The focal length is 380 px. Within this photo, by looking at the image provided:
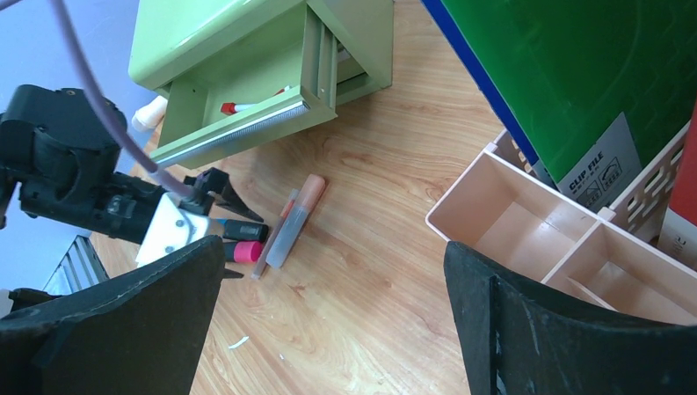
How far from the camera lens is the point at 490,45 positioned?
14.7 centimetres

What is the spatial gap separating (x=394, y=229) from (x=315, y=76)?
164 mm

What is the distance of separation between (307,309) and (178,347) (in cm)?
29.5

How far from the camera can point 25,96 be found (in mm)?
265

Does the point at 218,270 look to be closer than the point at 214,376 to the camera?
Yes

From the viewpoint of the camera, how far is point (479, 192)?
276 mm

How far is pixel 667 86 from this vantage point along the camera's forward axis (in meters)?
0.224

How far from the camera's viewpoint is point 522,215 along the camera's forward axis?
307 mm

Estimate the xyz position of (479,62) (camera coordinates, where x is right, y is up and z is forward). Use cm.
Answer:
(5.2, 5.4, 15.0)

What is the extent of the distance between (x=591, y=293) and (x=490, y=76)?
168 mm

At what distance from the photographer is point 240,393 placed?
40.3 centimetres

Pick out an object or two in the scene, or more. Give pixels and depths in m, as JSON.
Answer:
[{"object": "beige organiser", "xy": [541, 230], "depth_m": 0.296}]

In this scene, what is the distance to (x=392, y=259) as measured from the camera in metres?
0.363

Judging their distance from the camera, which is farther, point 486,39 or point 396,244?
point 396,244

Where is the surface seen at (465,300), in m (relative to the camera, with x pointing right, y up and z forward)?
(0.037, -0.033, 0.120)

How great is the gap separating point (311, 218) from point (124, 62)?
2.038ft

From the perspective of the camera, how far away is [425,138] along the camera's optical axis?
1.299 ft
